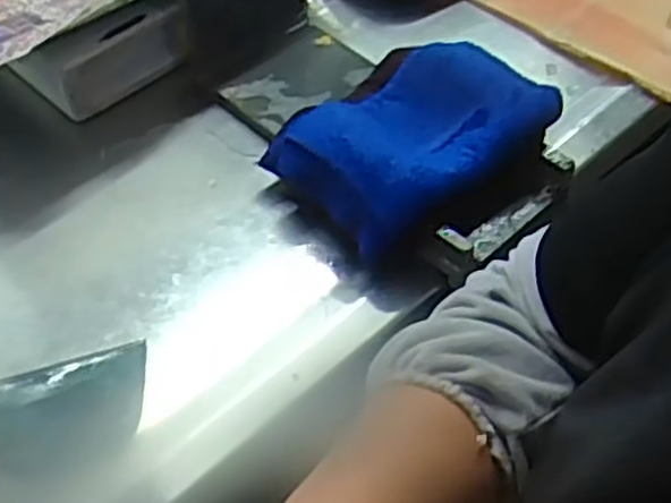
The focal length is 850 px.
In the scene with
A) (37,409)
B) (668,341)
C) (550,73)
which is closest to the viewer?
(668,341)

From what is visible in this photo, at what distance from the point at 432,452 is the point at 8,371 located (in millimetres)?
247

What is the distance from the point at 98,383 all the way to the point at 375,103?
0.767ft

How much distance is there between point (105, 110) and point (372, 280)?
0.746 feet

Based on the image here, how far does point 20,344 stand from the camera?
472mm

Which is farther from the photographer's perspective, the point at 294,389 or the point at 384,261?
the point at 384,261

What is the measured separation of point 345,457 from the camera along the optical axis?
338 millimetres

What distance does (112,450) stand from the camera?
16.81 inches

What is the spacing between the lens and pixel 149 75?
1.941ft

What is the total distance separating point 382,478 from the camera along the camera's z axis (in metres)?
0.32

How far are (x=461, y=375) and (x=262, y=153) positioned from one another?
0.23 m

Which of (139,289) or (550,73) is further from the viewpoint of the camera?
(550,73)

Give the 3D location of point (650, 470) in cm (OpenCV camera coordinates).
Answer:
(9.7, 6.8, 26.2)

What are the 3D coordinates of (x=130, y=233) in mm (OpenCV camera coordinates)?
(-124, -11, 516)

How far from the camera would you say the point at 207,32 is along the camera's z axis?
60.3cm

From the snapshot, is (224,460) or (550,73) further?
(550,73)

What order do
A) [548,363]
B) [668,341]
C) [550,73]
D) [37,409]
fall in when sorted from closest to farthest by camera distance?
[668,341]
[548,363]
[37,409]
[550,73]

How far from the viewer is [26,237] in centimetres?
51.9

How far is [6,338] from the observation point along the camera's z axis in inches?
18.76

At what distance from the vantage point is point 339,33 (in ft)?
2.13

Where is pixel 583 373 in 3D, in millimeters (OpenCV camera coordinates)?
(112, 55, 383)

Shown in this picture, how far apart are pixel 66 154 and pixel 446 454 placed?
0.35m

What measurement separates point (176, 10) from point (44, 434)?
0.30m
